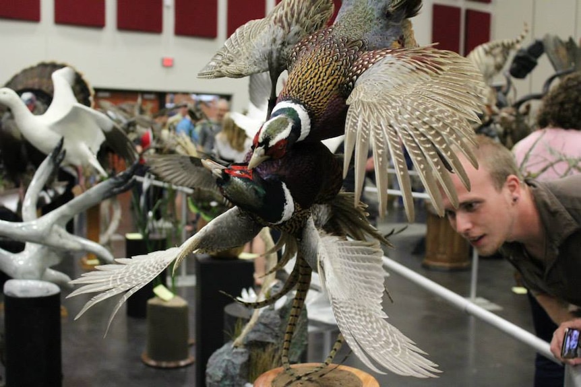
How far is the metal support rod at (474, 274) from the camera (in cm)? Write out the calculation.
Edges: (475, 248), (472, 301)
Real size ≈ 38.1 cm
Size in the image = √((475 - 472)² + (301 - 248)²) = 53 px
Focal length ≈ 580 px
Distance from the camera = focal length × real size / size in the image = 580 × 38.1 / 53 = 416.9 cm
